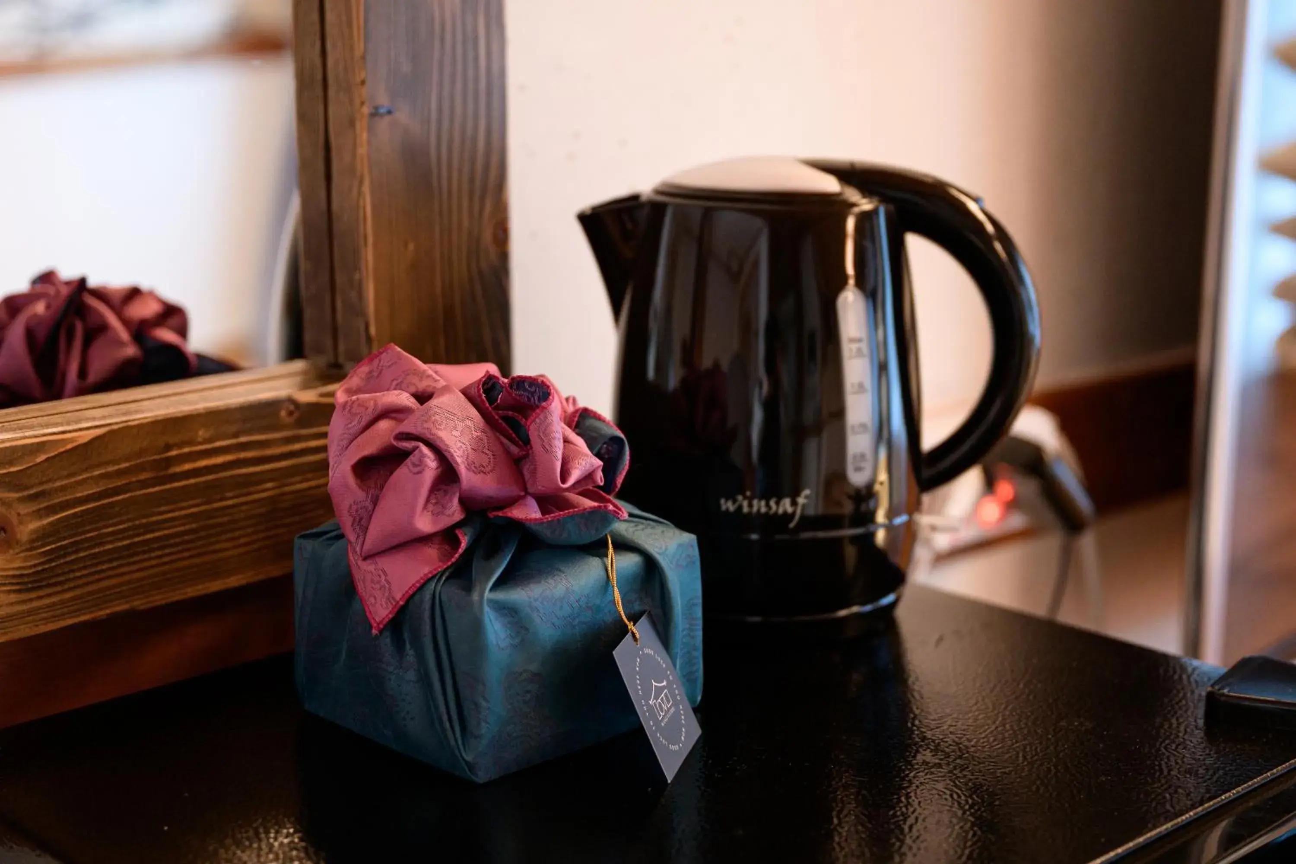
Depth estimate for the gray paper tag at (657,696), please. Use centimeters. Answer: About 89.6 centimeters from the camera.
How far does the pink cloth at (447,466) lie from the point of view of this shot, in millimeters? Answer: I'd say 880 millimeters.
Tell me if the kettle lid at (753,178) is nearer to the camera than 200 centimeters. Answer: yes
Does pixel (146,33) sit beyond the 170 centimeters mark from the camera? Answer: no
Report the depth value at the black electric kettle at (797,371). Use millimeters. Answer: 1007 millimeters from the camera.
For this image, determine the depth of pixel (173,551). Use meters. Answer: The camera is 0.986 meters from pixel (173,551).
